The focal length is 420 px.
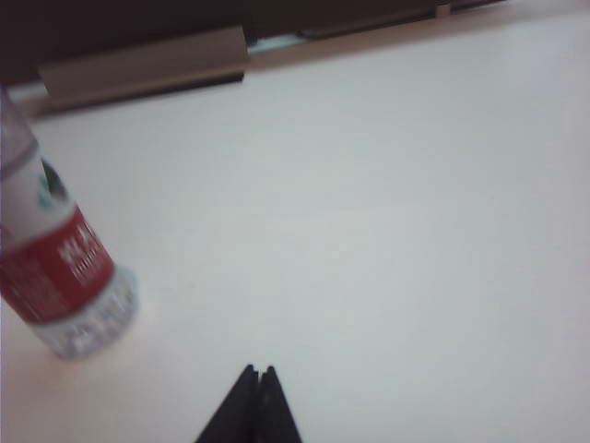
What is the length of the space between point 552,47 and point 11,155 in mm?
575

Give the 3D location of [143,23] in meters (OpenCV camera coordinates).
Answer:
(-0.257, -0.321, 0.689)

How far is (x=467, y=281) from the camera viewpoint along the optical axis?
0.847 feet

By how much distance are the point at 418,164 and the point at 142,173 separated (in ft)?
0.971

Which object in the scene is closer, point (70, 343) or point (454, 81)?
point (70, 343)

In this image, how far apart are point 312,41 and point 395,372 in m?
0.650

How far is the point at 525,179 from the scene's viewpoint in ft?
1.064

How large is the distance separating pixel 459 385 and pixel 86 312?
0.720 ft

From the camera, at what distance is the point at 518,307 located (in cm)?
23.7

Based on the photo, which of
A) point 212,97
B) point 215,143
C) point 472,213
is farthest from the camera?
point 212,97

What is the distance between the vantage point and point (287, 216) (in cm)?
35.0

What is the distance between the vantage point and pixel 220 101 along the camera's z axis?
598 millimetres

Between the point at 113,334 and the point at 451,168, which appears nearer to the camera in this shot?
the point at 113,334

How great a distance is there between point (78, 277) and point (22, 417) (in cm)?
9.2

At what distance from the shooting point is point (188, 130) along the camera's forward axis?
1.759 feet

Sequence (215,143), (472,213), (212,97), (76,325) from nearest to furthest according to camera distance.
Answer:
1. (76,325)
2. (472,213)
3. (215,143)
4. (212,97)

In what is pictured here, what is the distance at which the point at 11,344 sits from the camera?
0.301 m

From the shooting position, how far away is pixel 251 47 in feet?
2.550

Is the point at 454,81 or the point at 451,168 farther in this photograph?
the point at 454,81

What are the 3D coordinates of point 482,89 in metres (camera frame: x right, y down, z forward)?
(0.200, -0.144, 0.463)

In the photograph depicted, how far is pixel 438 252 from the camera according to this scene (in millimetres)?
282

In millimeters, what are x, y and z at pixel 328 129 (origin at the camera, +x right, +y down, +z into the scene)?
(31, -99, 460)

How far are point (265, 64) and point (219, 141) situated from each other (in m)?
0.259
